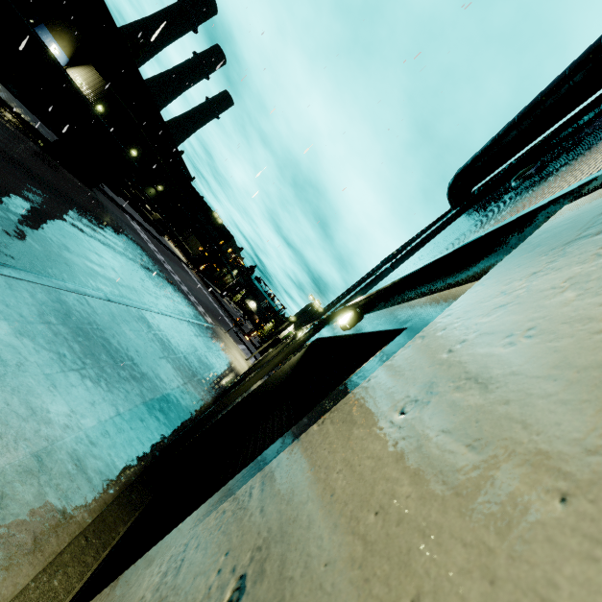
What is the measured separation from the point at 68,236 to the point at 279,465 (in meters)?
15.0

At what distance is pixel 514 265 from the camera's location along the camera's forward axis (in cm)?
108

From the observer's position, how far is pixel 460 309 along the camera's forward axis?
3.51 ft

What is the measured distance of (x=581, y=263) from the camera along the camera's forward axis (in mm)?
745

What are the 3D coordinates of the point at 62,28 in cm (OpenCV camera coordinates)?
(-2203, -2523, 2852)

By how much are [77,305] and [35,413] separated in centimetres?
441

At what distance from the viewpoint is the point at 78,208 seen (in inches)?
657

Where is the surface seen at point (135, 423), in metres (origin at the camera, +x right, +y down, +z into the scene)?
(-3.73, 2.78, 6.95)

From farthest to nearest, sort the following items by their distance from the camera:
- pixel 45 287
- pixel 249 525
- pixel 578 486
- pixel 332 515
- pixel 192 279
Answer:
pixel 192 279, pixel 45 287, pixel 249 525, pixel 332 515, pixel 578 486

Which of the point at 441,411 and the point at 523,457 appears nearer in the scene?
the point at 523,457

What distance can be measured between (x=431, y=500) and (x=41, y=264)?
1145cm

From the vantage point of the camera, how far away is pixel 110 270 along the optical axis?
46.6 ft

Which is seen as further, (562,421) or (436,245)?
(436,245)

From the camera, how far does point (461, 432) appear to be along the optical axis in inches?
20.4

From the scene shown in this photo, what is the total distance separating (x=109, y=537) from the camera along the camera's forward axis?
456 centimetres

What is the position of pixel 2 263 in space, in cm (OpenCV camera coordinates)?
(-689, -86, 710)

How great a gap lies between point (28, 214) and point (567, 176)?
46.3ft

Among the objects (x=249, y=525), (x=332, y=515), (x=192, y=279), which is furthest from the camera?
(x=192, y=279)

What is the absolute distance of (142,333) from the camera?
1128cm

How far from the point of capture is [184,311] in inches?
912

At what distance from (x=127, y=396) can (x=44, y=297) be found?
9.94 feet

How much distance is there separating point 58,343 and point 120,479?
3.19 metres
